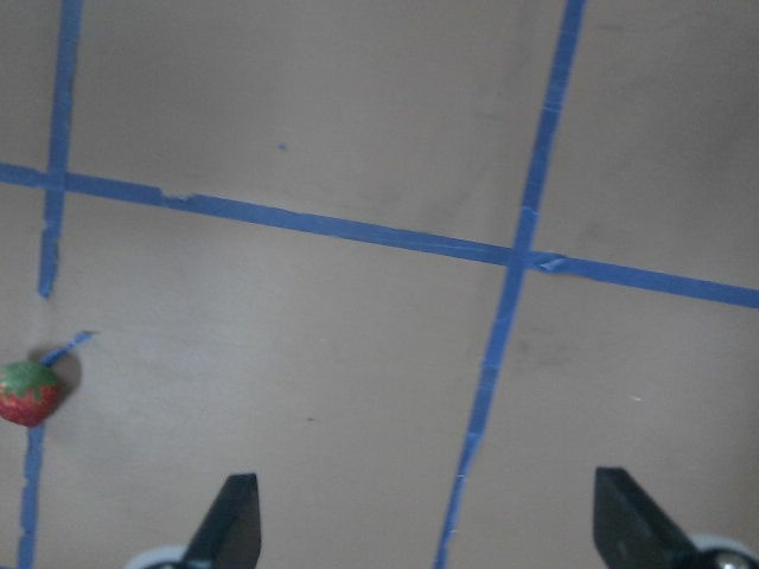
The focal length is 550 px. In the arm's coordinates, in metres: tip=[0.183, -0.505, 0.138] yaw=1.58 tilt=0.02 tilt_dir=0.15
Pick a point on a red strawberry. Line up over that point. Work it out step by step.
Red strawberry: at (30, 388)
Where the gripper would land: (405, 360)
Offset right in the picture ≈ -0.192 m
Offset up in the picture ≈ -0.003 m
Picture right, in the arm's axes = (cos(yaw), sin(yaw)) = (cos(1.58), sin(1.58)) = (-0.009, 1.000)
Picture up, in the arm's axes = (-sin(yaw), cos(yaw)) = (-1.000, -0.009)
Move = offset right × picture right + offset up × picture up = -0.192 × (-0.009, 1.000) + (-0.003) × (-1.000, -0.009) = (0.005, -0.192) m
New position = tip + move = (0.183, -0.505) + (0.005, -0.192) = (0.188, -0.697) m
Distance to move = √(0.005² + (-0.192)²) = 0.192 m
Lined up to begin with (within 0.02 m)? 0.192 ≥ 0.02, so no
